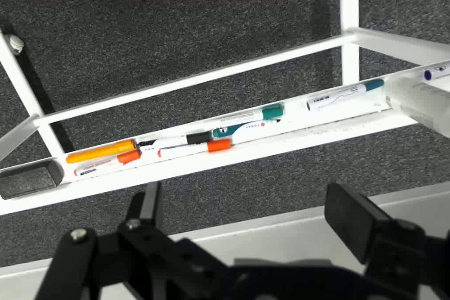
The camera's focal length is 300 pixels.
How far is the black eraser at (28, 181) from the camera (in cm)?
59.0
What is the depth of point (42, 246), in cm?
178.4
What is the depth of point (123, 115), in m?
1.372
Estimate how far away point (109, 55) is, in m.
1.250
